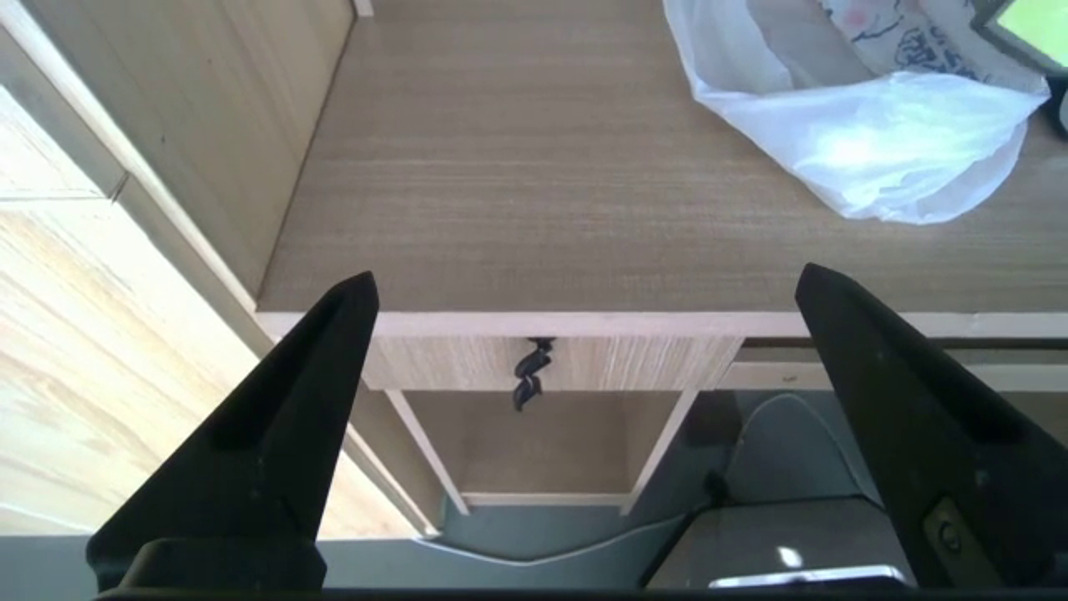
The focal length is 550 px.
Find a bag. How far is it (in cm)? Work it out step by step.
Position in the image: (898, 142)
Edges: (682, 58), (1010, 170)
Apparent size = sqrt((1010 - 682)**2 + (170 - 58)**2) = 347 px
True size ~ 21.3 cm
Depth = focal length * true size / apparent size = 550 * 21.3 / 347 = 33.8 cm
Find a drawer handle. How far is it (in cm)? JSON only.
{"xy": [531, 364], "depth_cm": 34.4}
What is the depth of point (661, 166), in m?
0.375
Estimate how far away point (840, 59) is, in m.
0.436
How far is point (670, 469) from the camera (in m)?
0.909
